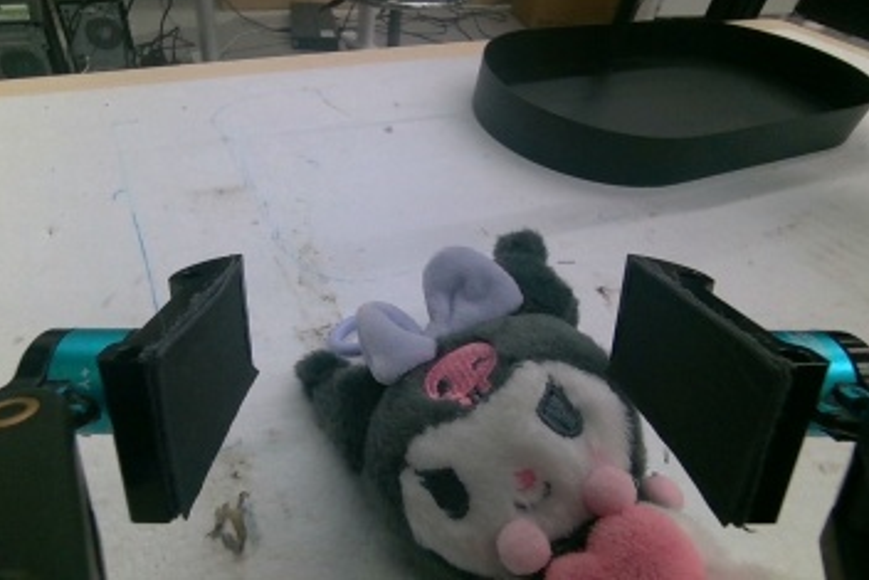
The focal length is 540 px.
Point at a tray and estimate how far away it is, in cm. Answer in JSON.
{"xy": [670, 102], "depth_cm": 38.1}
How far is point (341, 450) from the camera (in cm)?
15.5
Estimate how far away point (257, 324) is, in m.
0.197
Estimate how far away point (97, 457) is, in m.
0.152
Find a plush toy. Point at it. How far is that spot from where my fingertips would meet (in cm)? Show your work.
Where the fingertips would meet: at (431, 319), depth ~ 11.4 cm
Plush toy: at (475, 413), depth ~ 12.0 cm
Forward = object depth - fingertip depth = 12.0 - 11.4 = 0.6 cm
Right of the fingertips ~ 1.0 cm
Down from the fingertips ~ 2.1 cm
Total distance = sqrt(forward**2 + right**2 + down**2) = sqrt(0.6**2 + 1.0**2 + 2.1**2) = 2.4 cm
